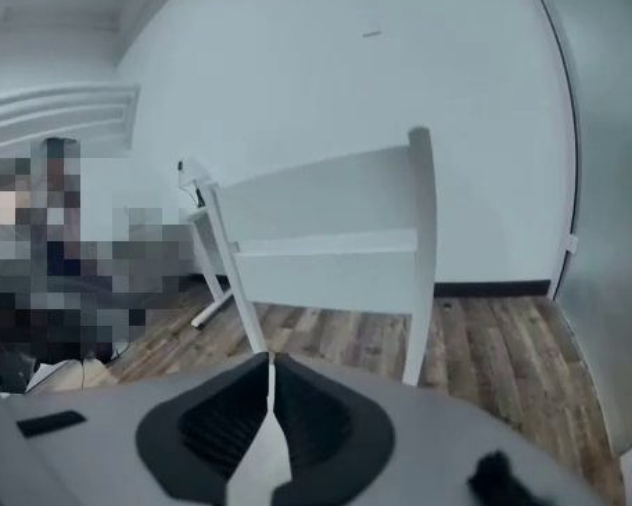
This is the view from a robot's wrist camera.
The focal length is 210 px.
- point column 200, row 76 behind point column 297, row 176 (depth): 0.783m.
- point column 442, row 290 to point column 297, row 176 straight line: 1.281m.
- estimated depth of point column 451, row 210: 1.052m.
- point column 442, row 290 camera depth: 1.229m.
